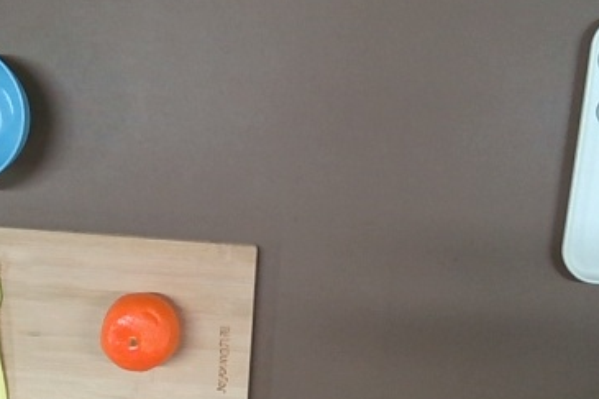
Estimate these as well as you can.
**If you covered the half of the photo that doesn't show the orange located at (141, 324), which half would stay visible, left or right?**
left

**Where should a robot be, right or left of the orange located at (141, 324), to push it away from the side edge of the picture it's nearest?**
left

